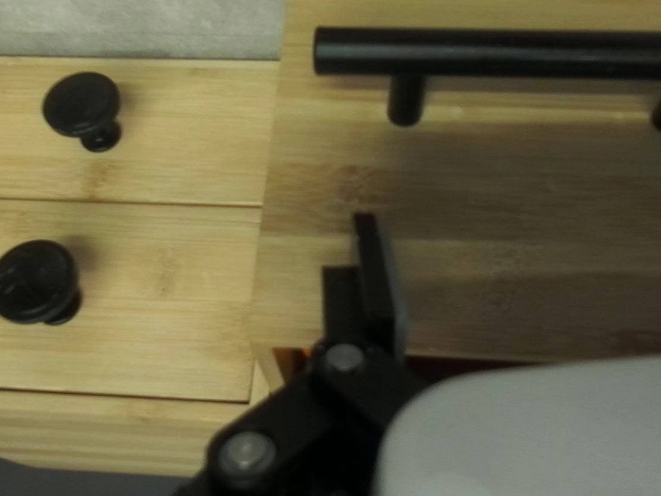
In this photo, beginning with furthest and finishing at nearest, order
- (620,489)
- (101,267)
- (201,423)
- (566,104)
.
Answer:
(101,267)
(201,423)
(566,104)
(620,489)

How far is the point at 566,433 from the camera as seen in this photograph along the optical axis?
74 millimetres

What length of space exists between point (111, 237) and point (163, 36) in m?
0.10

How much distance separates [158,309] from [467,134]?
0.485ft

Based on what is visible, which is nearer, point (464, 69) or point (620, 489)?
point (620, 489)

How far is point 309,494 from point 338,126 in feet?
0.38

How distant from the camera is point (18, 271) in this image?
0.25 m

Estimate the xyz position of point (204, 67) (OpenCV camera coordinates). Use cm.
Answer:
(-6.2, -8.9, 31.3)

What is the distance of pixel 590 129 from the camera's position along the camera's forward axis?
7.27 inches

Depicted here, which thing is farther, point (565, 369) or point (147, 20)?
point (147, 20)

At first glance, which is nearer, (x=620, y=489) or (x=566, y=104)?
(x=620, y=489)

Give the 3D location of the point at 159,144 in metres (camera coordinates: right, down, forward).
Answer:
(-0.080, -0.048, 0.296)

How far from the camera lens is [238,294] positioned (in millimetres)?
264

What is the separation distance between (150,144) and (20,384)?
0.12m

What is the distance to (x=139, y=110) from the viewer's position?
304mm

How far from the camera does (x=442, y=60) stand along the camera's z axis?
167 mm

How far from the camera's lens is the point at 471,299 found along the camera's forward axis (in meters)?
0.16

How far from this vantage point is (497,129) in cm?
18.6

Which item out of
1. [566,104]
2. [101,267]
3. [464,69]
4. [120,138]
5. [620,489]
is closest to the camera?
[620,489]

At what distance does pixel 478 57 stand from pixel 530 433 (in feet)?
0.38

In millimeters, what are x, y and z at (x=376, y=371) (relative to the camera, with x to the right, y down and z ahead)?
(7, 20, 103)

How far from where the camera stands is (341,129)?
0.625ft

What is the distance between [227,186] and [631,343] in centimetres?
18.3
